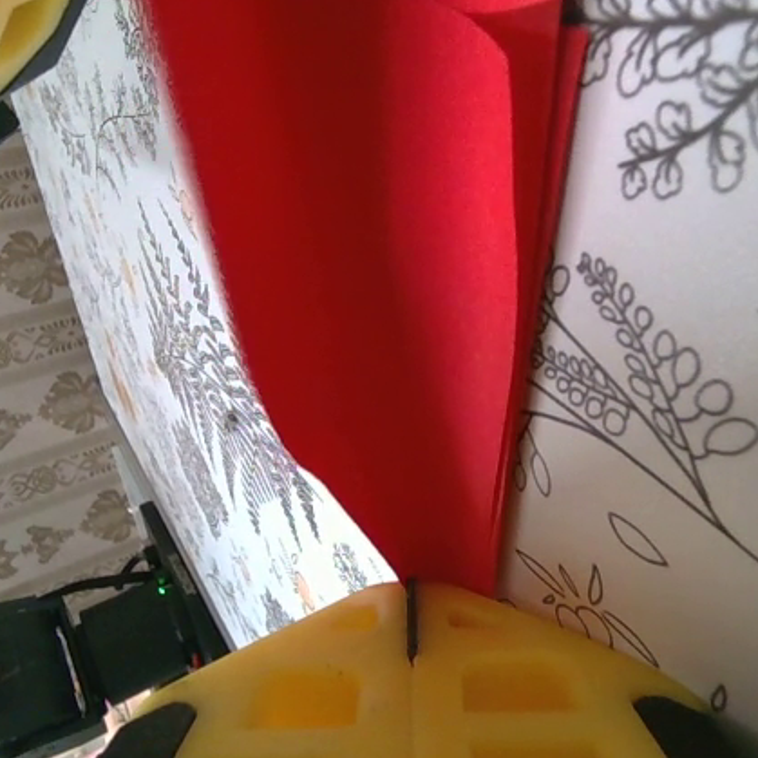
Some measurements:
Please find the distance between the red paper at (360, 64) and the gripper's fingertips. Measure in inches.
2.7 in
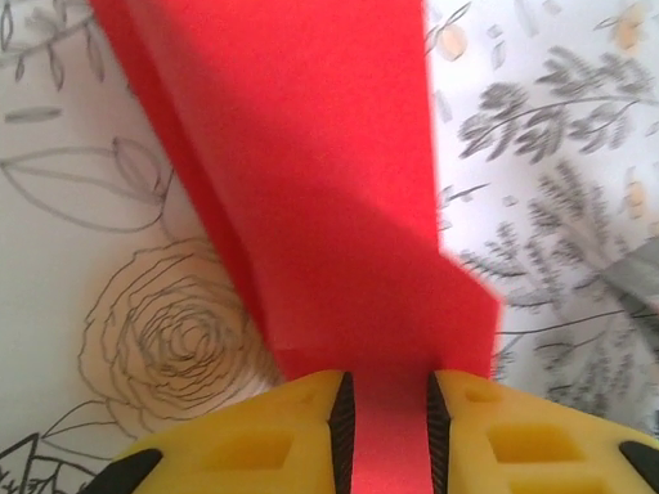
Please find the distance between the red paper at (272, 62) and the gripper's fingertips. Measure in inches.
2.5 in
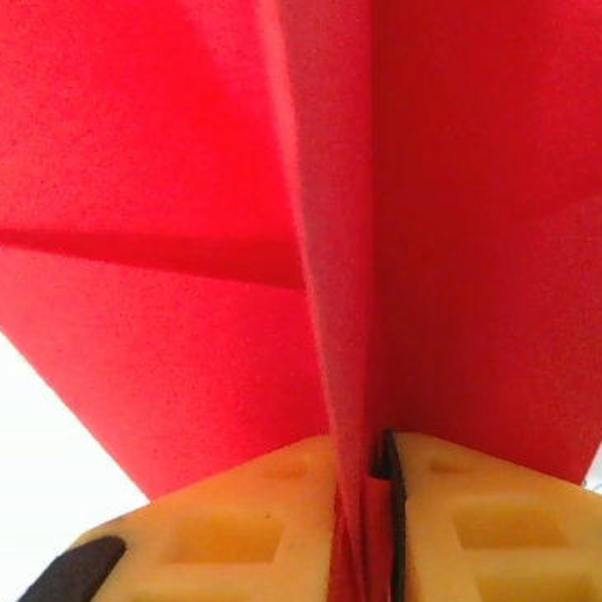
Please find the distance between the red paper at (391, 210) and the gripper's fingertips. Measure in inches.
1.5 in
